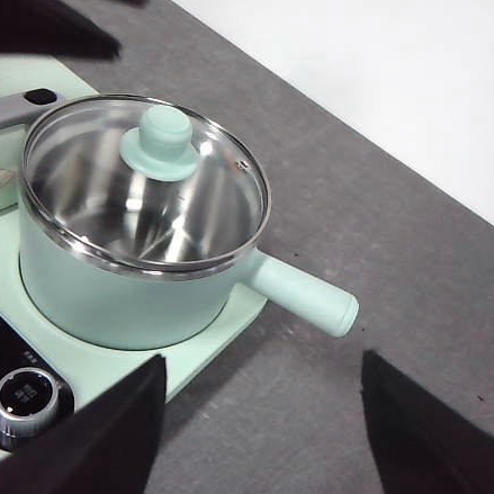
the dials near (27, 395) L/R of the jaws:
Left.
wrist frame vert delta from the gripper axis to the dials near (27, 395):
Down: 105 millimetres.
distance, fingertips to the steamer near (120, 301):
195 millimetres.
